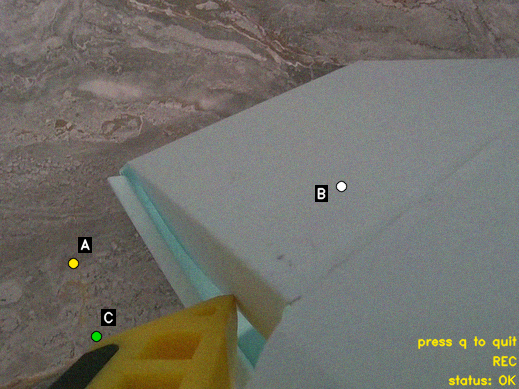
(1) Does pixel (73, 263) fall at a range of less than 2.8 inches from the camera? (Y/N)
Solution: N
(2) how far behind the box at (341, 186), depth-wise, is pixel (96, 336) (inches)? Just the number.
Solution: 2.0
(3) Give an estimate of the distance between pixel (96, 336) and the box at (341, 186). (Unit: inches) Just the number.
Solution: 4.9
